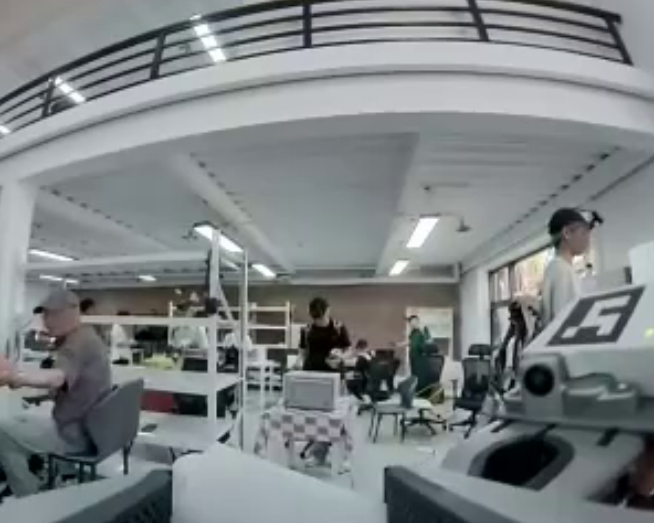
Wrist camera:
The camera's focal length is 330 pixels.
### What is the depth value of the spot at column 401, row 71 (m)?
2.149 m

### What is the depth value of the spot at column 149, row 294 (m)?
5.566 m

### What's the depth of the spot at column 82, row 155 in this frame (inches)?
89.1 in

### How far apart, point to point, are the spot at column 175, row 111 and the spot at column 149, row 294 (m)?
4.316 m

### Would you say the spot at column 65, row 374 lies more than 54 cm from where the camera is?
yes

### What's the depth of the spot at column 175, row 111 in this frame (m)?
2.247 m

